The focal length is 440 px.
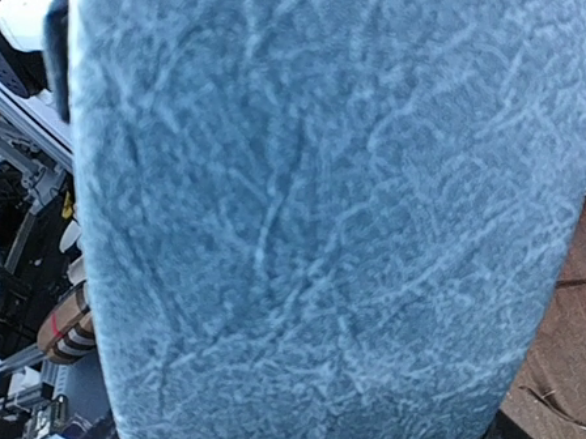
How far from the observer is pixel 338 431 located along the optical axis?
0.222 feet

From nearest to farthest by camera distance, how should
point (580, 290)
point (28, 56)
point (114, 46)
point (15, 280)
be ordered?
point (114, 46) < point (580, 290) < point (28, 56) < point (15, 280)

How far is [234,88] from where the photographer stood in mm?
47

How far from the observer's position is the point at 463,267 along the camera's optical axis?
5.8cm

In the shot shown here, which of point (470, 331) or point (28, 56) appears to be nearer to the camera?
point (470, 331)

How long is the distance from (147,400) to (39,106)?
0.76 meters

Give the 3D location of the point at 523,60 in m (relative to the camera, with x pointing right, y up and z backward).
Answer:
(0.029, 0.019, -0.047)

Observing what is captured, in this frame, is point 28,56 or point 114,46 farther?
point 28,56

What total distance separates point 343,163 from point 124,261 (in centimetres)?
3.0

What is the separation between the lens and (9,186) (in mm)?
3538

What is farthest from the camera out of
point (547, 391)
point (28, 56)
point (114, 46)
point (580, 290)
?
point (28, 56)

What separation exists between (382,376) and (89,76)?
0.06 meters

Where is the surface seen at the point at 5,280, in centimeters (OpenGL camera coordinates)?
(-231.1, -53.8, -305.7)

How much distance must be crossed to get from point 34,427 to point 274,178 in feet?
2.77

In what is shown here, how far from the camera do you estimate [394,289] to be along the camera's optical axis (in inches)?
2.30

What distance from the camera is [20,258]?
342.1 cm

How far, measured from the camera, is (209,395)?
0.206ft

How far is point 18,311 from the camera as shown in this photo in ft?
9.97

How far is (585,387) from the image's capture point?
0.27 meters

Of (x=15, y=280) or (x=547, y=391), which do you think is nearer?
(x=547, y=391)

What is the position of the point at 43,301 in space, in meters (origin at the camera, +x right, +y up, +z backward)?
(-1.753, -0.609, -2.773)

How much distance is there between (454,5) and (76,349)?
0.76m

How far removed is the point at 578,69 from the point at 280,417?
6.7 centimetres
